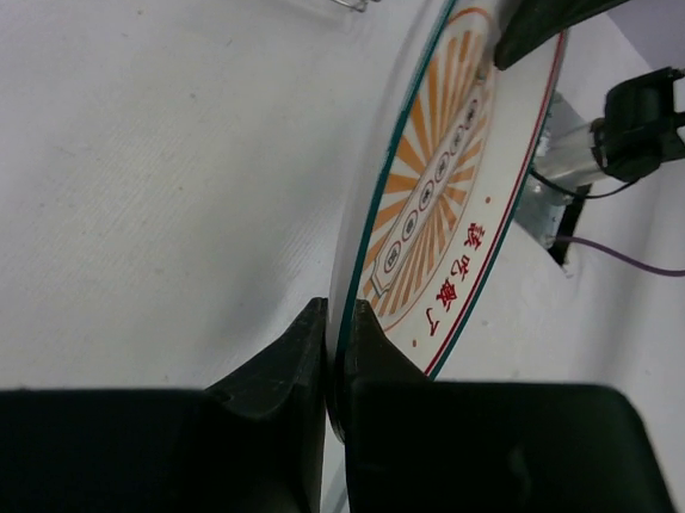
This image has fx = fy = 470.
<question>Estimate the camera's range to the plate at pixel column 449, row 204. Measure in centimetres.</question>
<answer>20.2 centimetres.</answer>
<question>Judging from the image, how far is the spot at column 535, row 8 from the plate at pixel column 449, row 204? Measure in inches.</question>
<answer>3.2 inches.</answer>
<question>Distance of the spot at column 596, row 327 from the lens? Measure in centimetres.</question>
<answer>56.2 centimetres.</answer>
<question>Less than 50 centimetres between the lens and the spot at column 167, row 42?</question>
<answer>Yep.</answer>
